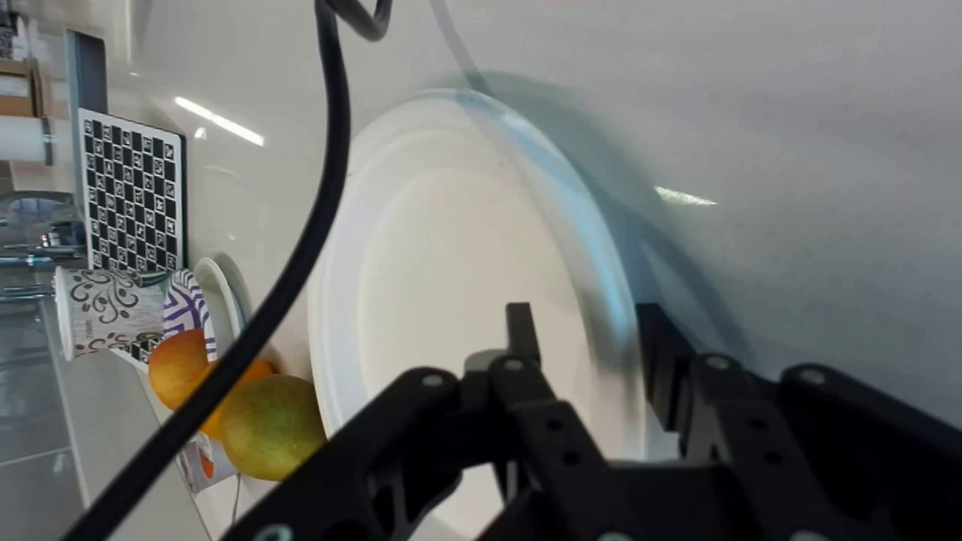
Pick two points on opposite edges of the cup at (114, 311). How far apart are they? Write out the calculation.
Real size: about 7.5 cm
Edge pixels: (113, 348), (116, 270)
Size in the image = sqrt((116 - 113)^2 + (348 - 270)^2) = 78 px
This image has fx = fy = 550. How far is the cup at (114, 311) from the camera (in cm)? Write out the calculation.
Distance from the camera = focal length * real size / size in the image = 550 * 7.5 / 78 = 52.9 cm
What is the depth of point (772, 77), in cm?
14.1
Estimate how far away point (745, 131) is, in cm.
14.7
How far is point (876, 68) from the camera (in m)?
0.12
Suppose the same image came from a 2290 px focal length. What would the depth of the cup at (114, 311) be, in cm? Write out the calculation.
Distance from the camera = focal length * real size / size in the image = 2290 * 7.5 / 78 = 220.2 cm
